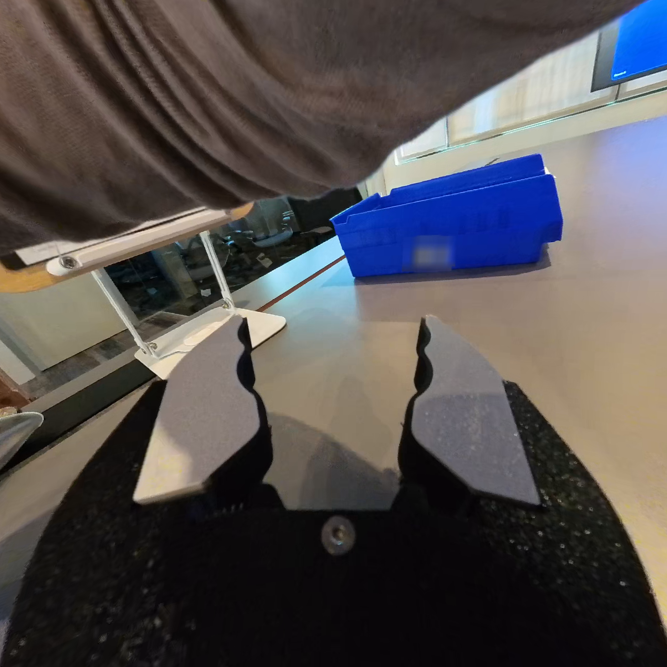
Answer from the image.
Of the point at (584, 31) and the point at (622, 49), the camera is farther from the point at (622, 49).
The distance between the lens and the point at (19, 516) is twenty-three centimetres.
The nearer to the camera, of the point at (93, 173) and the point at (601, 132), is the point at (93, 173).
